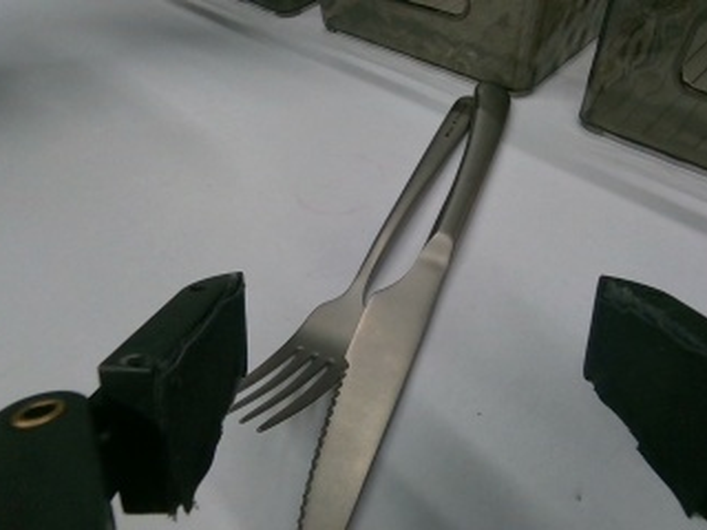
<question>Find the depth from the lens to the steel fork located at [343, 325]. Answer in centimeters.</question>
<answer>approx. 16.3 cm</answer>
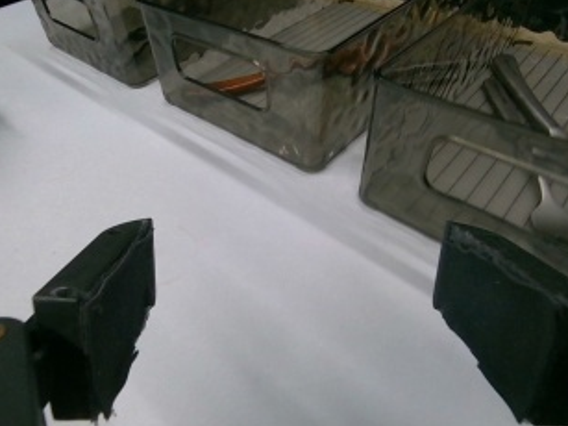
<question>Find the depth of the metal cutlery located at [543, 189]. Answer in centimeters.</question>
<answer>approx. 23.1 cm</answer>
